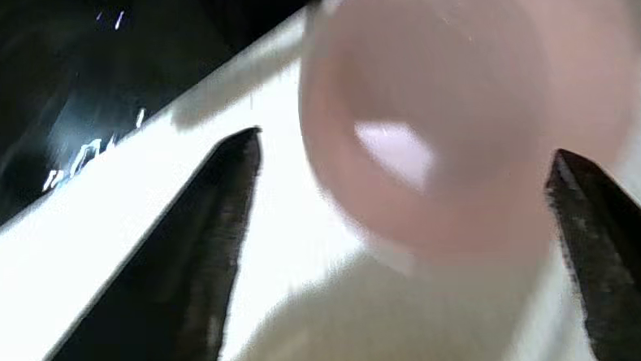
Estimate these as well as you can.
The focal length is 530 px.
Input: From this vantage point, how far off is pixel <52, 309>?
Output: 256mm
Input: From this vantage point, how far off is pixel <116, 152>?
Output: 243mm
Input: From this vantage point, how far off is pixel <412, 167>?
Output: 251mm
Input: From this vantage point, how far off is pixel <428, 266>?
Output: 268mm
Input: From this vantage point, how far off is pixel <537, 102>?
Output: 243mm
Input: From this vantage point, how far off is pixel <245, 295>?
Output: 268mm
